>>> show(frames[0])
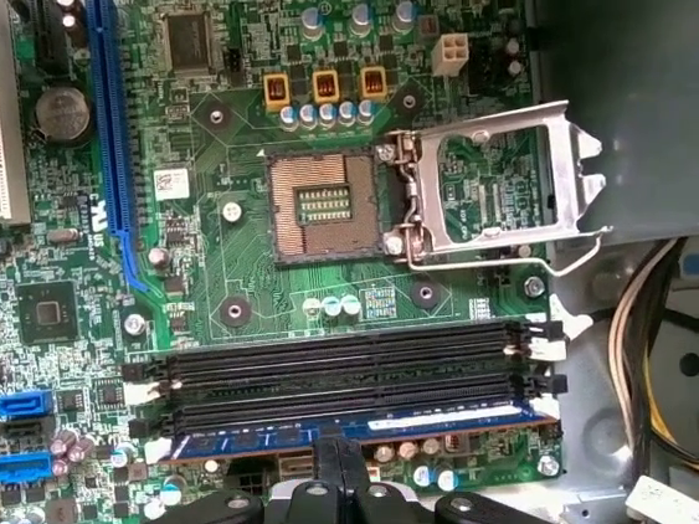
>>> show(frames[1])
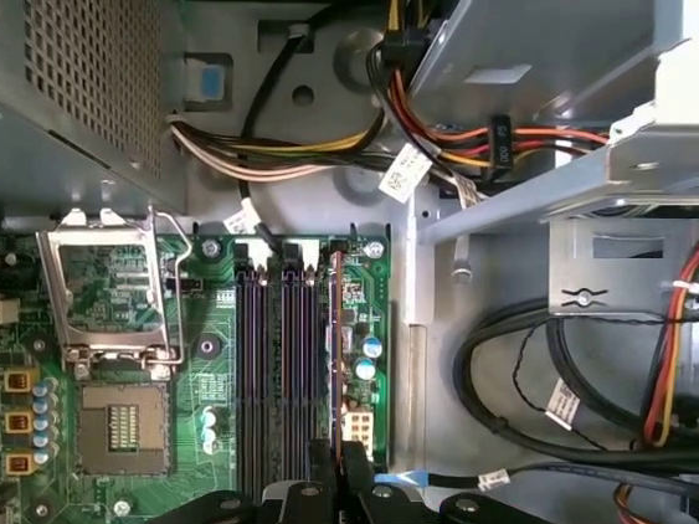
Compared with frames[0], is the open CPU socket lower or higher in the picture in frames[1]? lower
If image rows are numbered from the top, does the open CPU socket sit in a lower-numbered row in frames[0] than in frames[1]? yes
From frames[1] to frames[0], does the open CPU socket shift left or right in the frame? right
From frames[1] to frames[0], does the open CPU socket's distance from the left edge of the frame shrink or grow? grow
